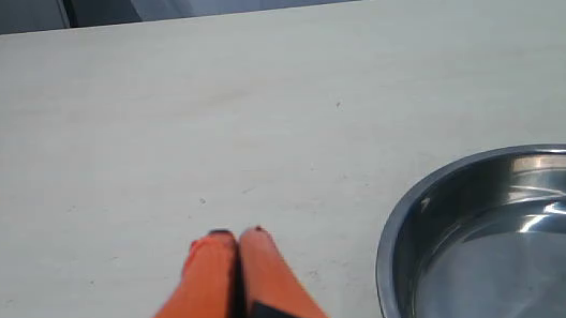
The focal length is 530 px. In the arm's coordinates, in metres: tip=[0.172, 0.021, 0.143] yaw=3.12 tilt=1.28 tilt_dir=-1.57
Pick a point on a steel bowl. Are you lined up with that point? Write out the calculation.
Steel bowl: pixel (491, 272)
Going straight down, the gripper lands: below the picture
Offset right in the picture ≈ 0.146 m
Offset up in the picture ≈ 0.131 m
Picture right, in the arm's axes = (cos(yaw), sin(yaw)) = (cos(3.12), sin(3.12)) = (-1.000, 0.022)
Picture up, in the arm's axes = (-sin(yaw), cos(yaw)) = (-0.022, -1.000)
Move = offset right × picture right + offset up × picture up = 0.146 × (-1.000, 0.022) + 0.131 × (-0.022, -1.000) = (-0.149, -0.128) m
Target = tip + move = (0.172, 0.021) + (-0.149, -0.128) = (0.023, -0.107) m
Length of the move = √((-0.149)² + (-0.128)²) = 0.196 m
Lined up (within 0.02 m)? 0.196 ≥ 0.02, so no
